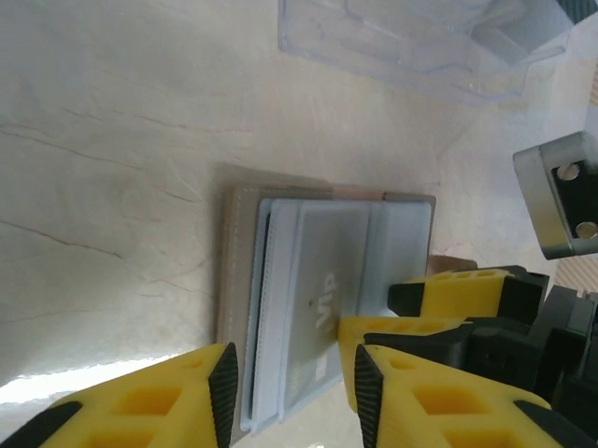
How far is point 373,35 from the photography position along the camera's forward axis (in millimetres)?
178

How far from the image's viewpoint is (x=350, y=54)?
169mm

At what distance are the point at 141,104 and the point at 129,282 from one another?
0.054 m

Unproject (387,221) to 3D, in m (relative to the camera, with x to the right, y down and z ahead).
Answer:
(0.049, -0.002, 0.192)

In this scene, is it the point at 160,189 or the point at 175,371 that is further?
the point at 160,189

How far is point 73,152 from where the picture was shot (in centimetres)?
9.7

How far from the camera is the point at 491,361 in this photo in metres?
0.115

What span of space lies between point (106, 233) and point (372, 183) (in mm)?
134

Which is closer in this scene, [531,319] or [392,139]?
[531,319]

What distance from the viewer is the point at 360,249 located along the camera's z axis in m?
0.178

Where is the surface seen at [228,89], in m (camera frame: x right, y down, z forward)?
(-0.023, -0.047, 0.127)

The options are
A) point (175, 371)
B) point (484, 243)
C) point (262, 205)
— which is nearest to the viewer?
point (175, 371)

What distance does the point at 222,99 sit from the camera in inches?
4.98

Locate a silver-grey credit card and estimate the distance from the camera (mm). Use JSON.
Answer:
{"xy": [317, 295], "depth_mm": 159}

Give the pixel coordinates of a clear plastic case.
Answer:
[411, 37]

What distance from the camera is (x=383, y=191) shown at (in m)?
0.204

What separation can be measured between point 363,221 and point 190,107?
0.095 metres

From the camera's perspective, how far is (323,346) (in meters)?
0.169

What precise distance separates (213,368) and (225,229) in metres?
0.065
